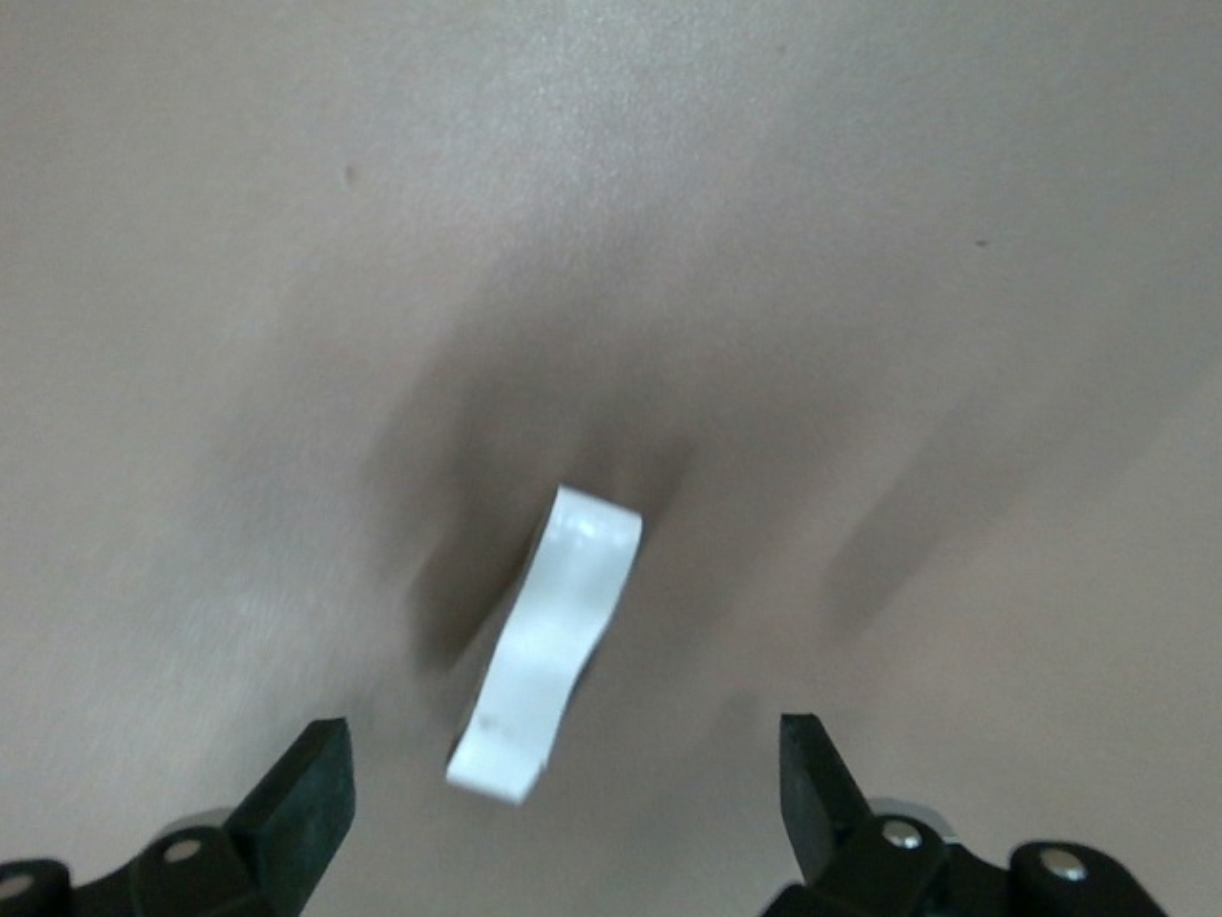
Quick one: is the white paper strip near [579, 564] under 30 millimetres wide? Yes.
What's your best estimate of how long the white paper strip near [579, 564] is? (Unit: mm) It's 65 millimetres long.
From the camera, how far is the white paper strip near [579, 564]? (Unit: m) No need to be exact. 0.14 metres, roughly.
